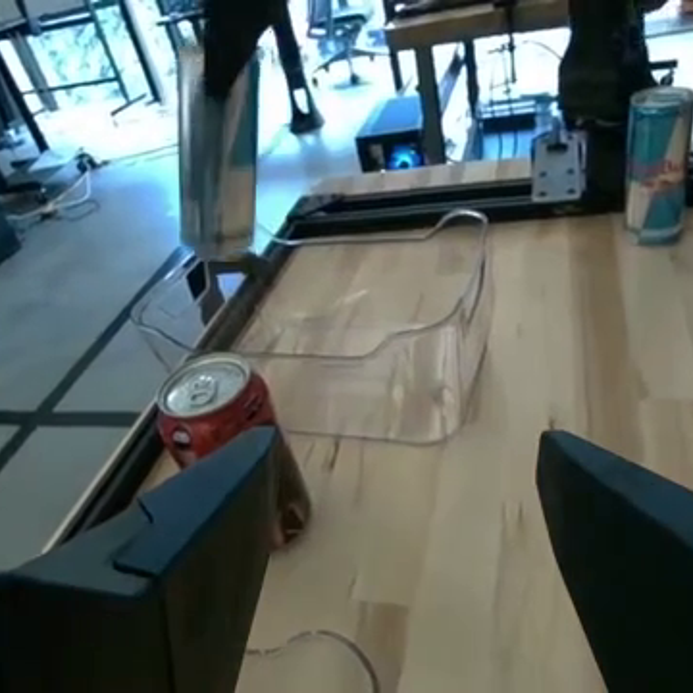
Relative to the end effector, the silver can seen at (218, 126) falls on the left.
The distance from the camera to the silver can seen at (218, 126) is three hundred eighty-three millimetres.
